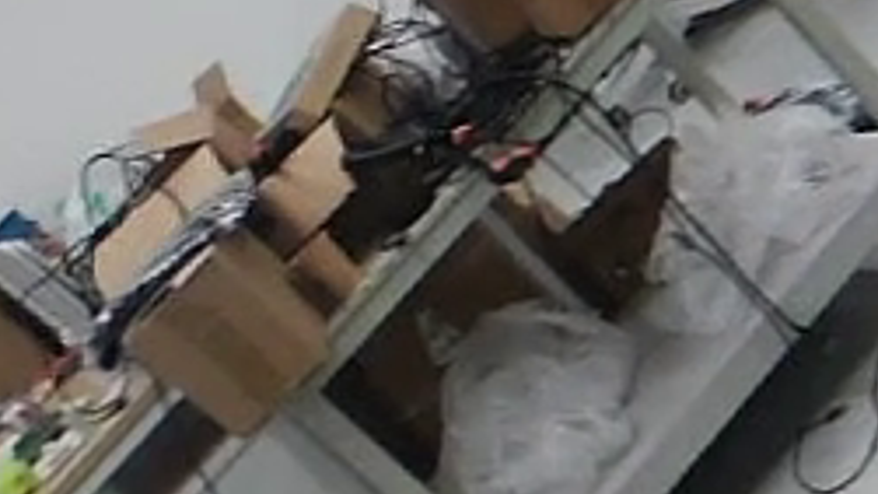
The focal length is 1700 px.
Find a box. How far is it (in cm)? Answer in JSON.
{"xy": [232, 338], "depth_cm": 222.0}
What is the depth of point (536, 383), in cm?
261.3
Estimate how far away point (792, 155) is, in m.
2.754
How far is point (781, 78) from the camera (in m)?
3.336
